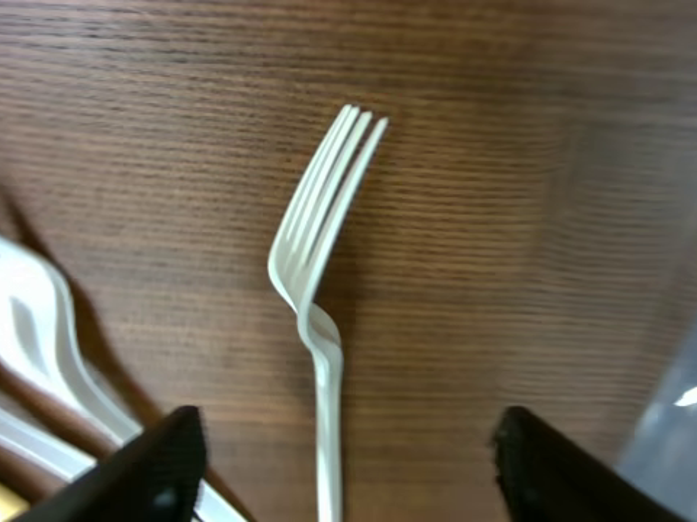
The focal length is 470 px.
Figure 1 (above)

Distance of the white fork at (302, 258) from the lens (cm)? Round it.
12 centimeters
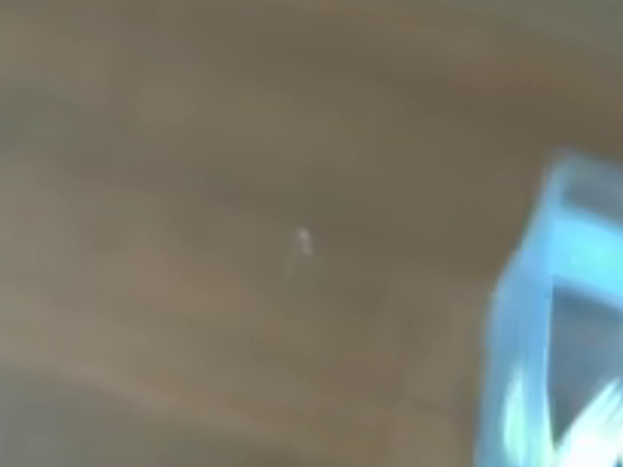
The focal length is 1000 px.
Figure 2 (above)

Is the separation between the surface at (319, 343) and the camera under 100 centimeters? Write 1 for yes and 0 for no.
1
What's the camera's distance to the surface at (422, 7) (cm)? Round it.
71 centimeters
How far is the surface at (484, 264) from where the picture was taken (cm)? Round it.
58 centimeters
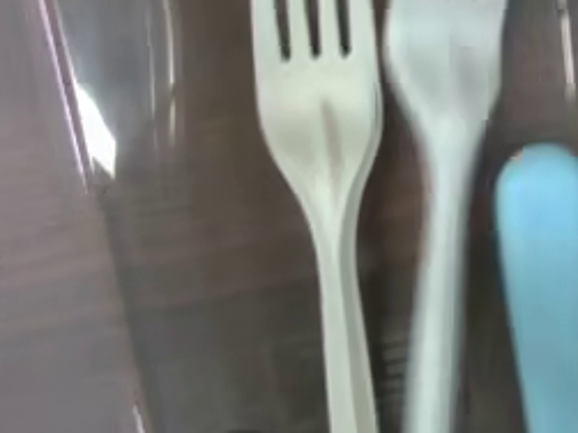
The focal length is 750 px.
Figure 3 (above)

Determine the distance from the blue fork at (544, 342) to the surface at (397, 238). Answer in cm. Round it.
4 centimeters
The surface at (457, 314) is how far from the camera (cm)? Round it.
18 centimeters
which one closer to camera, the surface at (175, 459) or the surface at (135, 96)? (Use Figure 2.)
the surface at (175, 459)
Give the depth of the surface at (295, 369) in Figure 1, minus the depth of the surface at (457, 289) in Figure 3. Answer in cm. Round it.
-5 centimeters
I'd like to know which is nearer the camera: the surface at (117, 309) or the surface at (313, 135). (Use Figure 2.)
the surface at (117, 309)
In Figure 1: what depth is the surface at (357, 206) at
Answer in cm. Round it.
11 centimeters
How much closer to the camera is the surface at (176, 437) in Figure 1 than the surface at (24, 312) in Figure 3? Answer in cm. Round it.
11 centimeters
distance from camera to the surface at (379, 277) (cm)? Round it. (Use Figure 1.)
12 centimeters
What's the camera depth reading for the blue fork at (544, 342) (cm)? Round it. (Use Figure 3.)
17 centimeters
